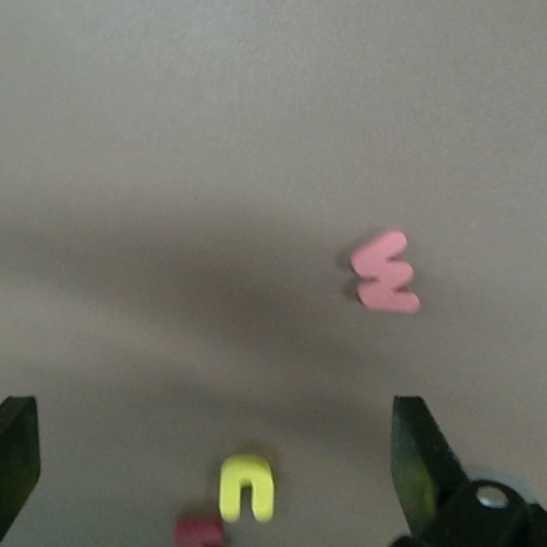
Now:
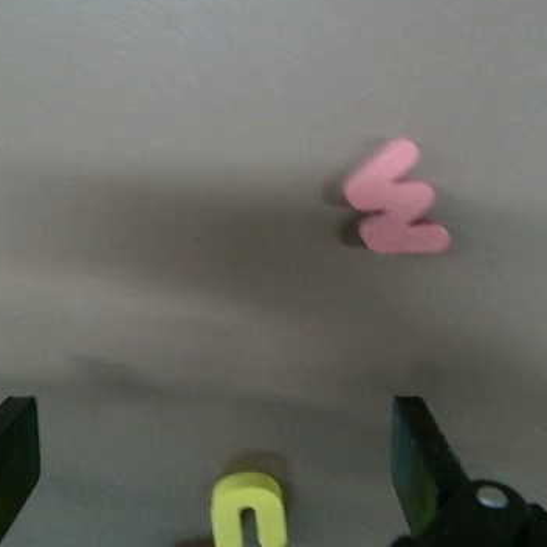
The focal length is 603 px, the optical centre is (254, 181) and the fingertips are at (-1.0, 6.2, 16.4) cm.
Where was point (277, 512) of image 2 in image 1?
[270, 491]
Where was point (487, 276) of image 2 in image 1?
[447, 333]
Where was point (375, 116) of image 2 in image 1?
[379, 212]
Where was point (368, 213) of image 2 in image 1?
[365, 279]
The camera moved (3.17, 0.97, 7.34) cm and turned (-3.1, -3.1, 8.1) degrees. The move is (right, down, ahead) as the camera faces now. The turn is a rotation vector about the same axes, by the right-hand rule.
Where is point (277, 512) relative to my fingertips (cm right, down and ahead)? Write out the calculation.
Same point in image 1: (270, 491)
Lens distortion: small
With the camera's turn undone = (270, 491) rotated by (3.1, 3.1, -8.1) degrees = (342, 445)
Disparity in y = 445 − 512 = -67 px
Pixels from centre = 445 − 181 = 264 px
Depth = (focal length × move down − pixels from centre × move ahead) / disparity = (603 × 0.97 − 264 × 7.34) / (-67) = (584.91 − 1937.76) / (-67) = -1352.85 / (-67) = 20.2 cm
Right of the camera = (x − centre x) × depth / focal length = (277 − 254) × 20.2 / 603 = 0.8 cm
Down from the camera = (y − centre y) × depth / focal length = (512 − 181) × 20.2 / 603 = 11.1 cm
From the fingertips = (right, down, depth) − fingertips = (0.8, 11.1, 20.2) − (-1.0, 6.2, 16.4) = (1.8, 4.9, 3.8) cm
Would closing now pinch that exact spot? no
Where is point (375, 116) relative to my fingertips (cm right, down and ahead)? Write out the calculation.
Same point in image 1: (379, 212)
Lens distortion: small
With the camera's turn undone = (379, 212) rotated by (3.1, 3.1, -8.1) degrees = (414, 159)
Disparity in y = 159 − 116 = 43 px
Pixels from centre = 159 − 181 = -22 px
Depth = (focal length × move down − pixels from centre × move ahead) / disparity = (603 × 0.97 − (-22) × 7.34) / 43 = (584.91 − (-161.48)) / 43 = 746.39 / 43 = 17.4 cm
Right of the camera = (x − centre x) × depth / focal length = (375 − 254) × 17.4 / 603 = 3.5 cm
Down from the camera = (y − centre y) × depth / focal length = (116 − 181) × 17.4 / 603 = -1.9 cm
From the fingertips = (right, down, depth) − fingertips = (3.5, -1.9, 17.4) − (-1.0, 6.2, 16.4) = (4.5, -8.1, 1.0) cm
Would closing now pinch that exact spot? no
